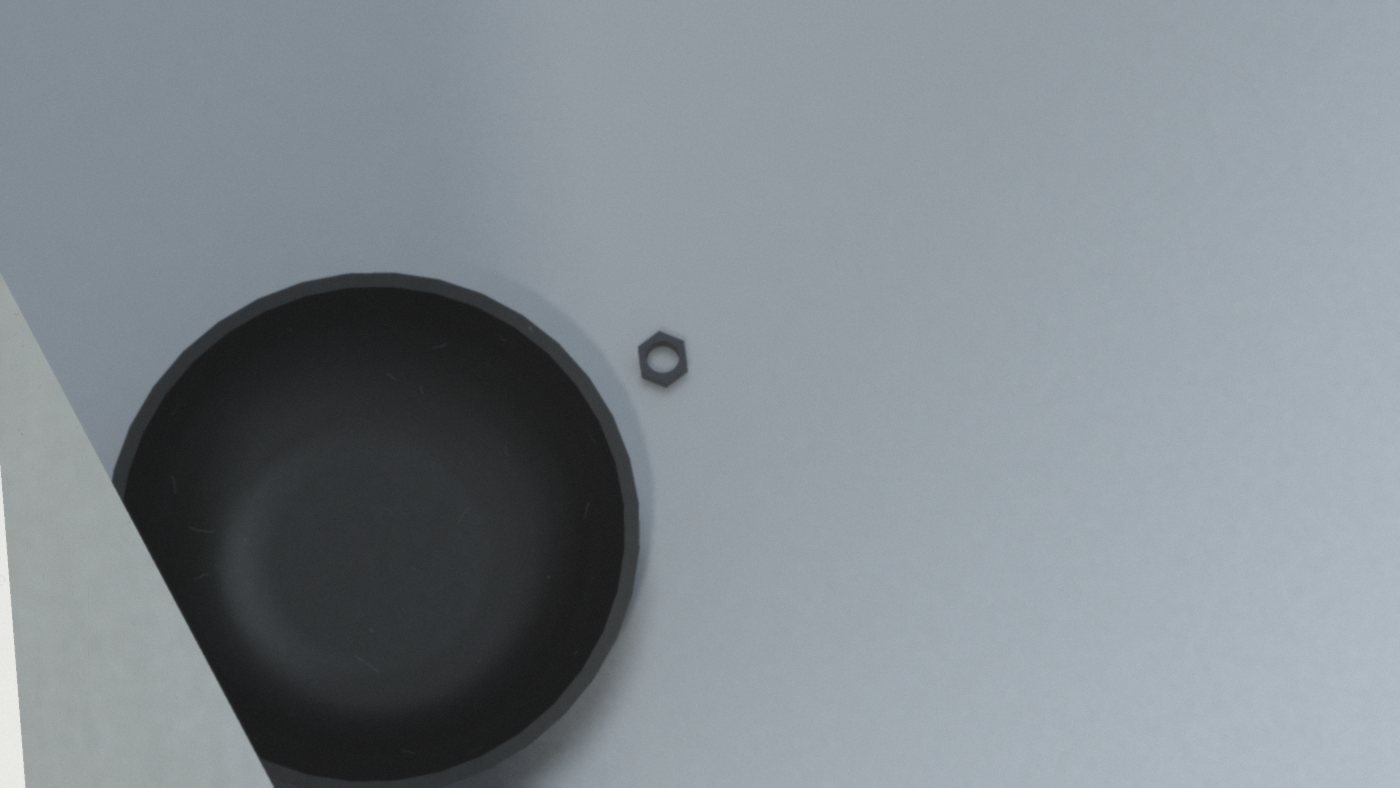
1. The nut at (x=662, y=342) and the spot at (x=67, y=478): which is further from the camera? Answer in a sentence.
When the nut at (x=662, y=342) and the spot at (x=67, y=478) are compared by camera distance, the farther is the nut at (x=662, y=342).
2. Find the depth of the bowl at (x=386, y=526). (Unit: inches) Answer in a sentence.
The range from the camera to the bowl at (x=386, y=526) is 42.0 inches.
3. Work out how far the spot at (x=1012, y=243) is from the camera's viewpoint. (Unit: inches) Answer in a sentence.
Seen from the camera, the spot at (x=1012, y=243) lies at a depth of 42.7 inches.
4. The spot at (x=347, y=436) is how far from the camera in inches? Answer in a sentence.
Along the camera's viewing axis, the spot at (x=347, y=436) is 42.2 inches out.
